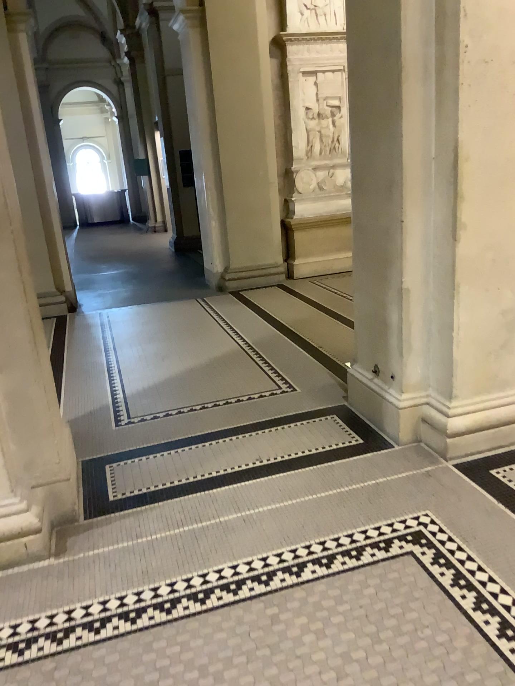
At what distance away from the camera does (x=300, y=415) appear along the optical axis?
11.5 ft

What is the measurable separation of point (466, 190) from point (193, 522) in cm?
194

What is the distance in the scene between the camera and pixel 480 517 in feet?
7.83

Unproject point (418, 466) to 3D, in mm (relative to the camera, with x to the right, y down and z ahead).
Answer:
(797, 643, 2805)

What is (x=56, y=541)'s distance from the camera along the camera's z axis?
8.15 feet

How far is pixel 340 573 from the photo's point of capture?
84.3 inches

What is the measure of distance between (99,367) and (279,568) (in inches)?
112

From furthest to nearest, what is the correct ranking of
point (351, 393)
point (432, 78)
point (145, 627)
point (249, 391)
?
point (249, 391) > point (351, 393) > point (432, 78) > point (145, 627)

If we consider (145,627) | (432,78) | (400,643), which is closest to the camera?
(400,643)

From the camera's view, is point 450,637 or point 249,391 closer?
point 450,637

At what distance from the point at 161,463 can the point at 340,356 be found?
6.37ft

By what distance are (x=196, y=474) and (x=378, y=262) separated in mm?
1439

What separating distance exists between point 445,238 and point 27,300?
194cm

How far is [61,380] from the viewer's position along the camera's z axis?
4.39 m

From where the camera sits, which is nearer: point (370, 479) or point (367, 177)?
point (370, 479)

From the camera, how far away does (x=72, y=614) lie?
2.05 m

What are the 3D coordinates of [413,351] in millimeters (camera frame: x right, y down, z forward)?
(815, 81, 2969)

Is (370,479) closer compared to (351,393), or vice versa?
(370,479)

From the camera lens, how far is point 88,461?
3.17 m

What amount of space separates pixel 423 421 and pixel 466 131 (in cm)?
141

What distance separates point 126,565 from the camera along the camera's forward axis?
2.28 meters

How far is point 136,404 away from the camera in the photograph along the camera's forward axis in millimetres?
3855

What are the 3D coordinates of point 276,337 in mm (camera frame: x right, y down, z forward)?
(172, 19, 4938)
